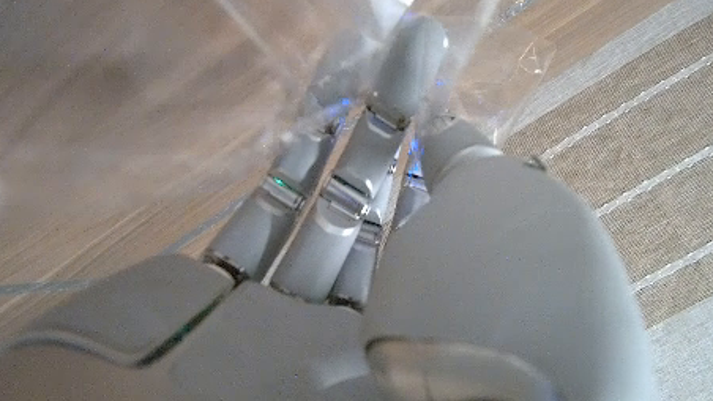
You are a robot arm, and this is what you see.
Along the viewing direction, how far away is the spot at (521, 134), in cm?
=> The camera is 54.1 cm from the spot at (521, 134).
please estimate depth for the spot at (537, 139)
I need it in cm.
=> 53.3 cm or so.
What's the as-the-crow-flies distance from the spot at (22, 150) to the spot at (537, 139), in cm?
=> Somewhere around 56.9 cm.
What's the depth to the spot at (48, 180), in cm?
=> It's about 22.1 cm away.
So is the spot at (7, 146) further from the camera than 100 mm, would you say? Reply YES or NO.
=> YES
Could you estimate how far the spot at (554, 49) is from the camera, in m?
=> Estimated at 0.443 m.
